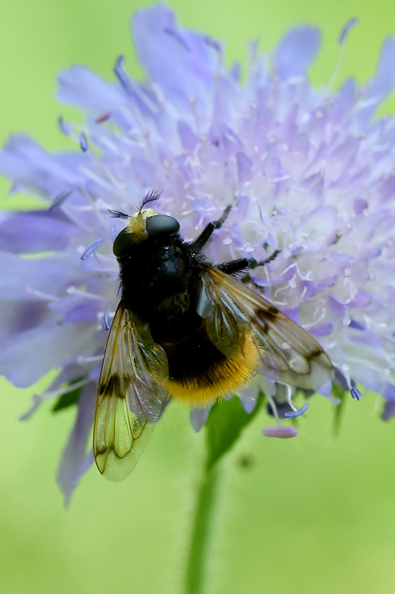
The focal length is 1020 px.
Quick one: is the bumblebee mimic fly under 3 centimetres wide? (Y/N)
Answer: Y
